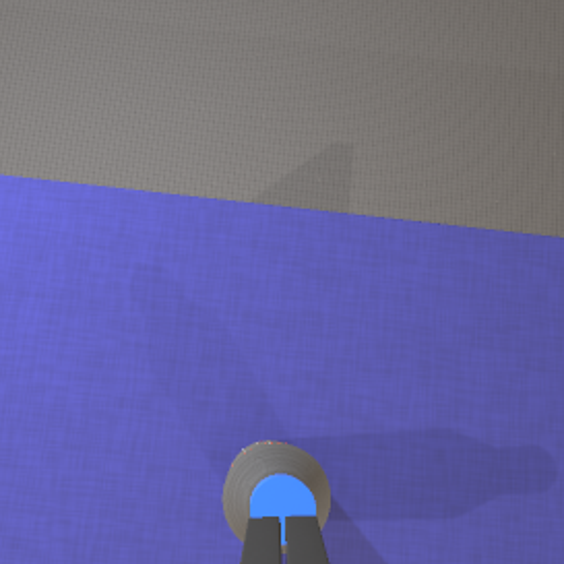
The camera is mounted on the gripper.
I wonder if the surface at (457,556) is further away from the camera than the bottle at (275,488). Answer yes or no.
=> yes
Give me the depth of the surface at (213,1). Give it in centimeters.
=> 156.7 cm
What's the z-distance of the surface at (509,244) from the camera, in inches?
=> 16.2 in
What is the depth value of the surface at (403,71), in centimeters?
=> 154.4 cm
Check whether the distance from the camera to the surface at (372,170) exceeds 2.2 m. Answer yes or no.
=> no
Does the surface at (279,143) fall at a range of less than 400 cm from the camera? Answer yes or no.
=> yes
